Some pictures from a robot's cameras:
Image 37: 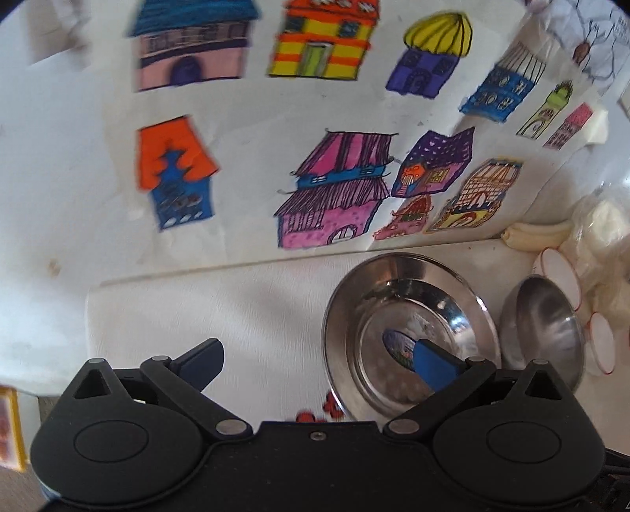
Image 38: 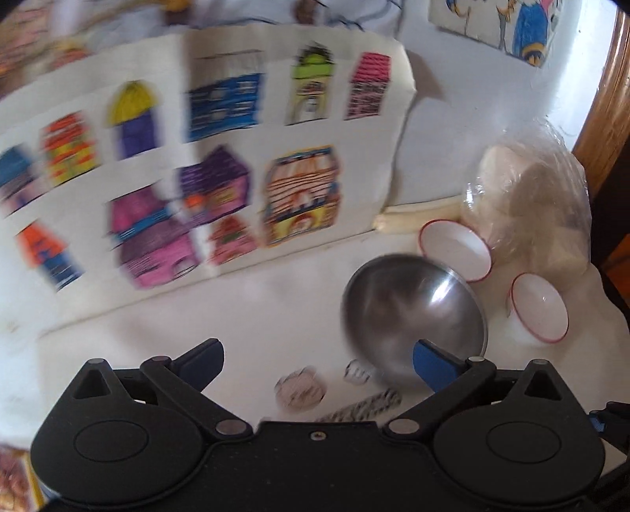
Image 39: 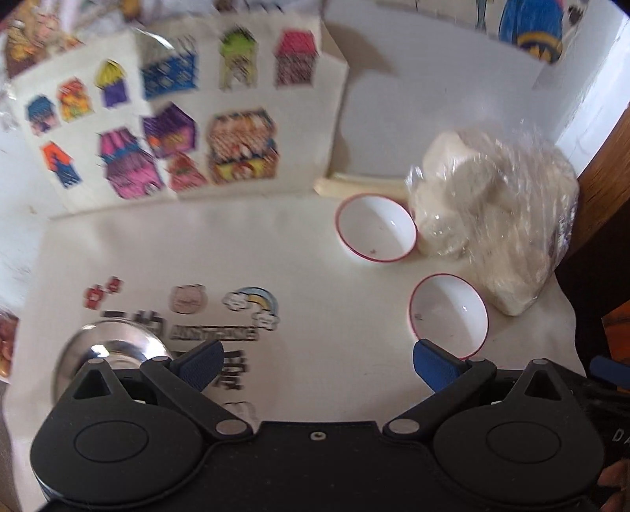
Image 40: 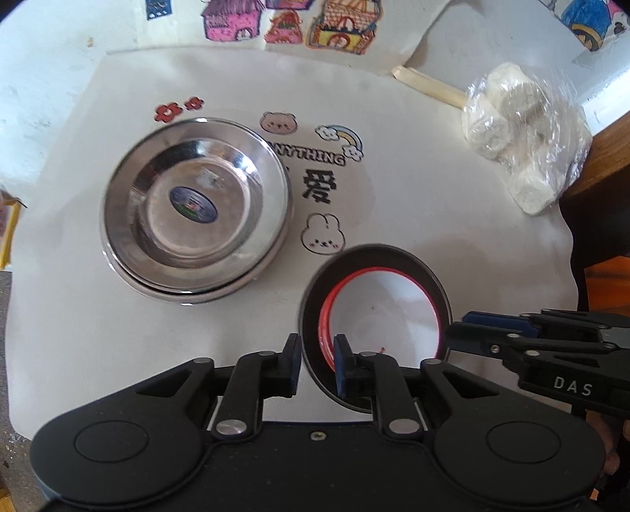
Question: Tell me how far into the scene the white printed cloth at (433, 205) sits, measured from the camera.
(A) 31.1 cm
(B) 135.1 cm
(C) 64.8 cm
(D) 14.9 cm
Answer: A

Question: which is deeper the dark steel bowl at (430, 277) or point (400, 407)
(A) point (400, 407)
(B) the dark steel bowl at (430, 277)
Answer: B

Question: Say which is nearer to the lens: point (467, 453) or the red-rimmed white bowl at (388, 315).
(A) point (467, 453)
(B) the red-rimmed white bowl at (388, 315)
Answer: A

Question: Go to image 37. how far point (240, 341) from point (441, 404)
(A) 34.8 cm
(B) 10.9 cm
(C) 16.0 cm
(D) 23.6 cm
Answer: C

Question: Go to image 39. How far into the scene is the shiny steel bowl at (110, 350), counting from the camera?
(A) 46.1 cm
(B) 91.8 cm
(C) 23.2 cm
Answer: C

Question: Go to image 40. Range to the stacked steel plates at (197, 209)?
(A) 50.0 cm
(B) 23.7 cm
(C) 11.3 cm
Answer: B

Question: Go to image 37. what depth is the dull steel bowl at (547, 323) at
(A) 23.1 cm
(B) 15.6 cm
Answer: A

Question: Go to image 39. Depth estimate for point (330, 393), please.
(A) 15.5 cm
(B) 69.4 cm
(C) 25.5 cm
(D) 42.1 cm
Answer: C

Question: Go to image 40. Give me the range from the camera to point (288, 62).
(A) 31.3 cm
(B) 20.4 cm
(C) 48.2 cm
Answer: A

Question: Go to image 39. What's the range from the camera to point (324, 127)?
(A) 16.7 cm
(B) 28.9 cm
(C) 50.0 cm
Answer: B

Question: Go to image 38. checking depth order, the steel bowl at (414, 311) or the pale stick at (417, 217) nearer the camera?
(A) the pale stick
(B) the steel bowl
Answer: B

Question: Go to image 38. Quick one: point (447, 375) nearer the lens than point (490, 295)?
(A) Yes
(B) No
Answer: A

